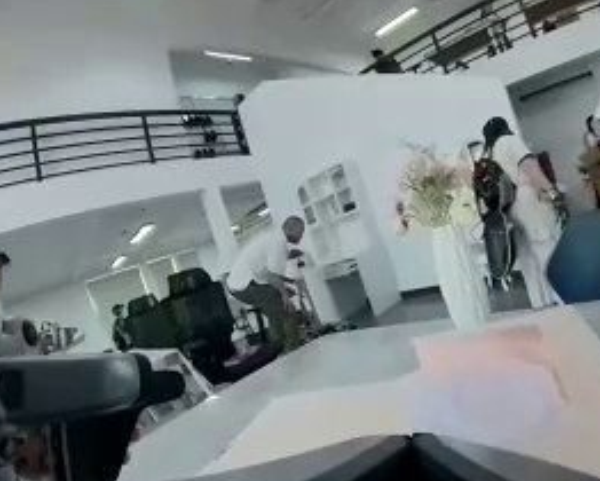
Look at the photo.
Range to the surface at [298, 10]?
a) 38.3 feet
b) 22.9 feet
b
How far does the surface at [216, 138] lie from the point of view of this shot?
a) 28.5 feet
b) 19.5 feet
b
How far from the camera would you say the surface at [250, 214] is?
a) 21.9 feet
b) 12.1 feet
a
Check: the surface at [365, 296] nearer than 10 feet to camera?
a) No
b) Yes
a
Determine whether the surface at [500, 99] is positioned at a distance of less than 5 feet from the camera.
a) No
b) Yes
a
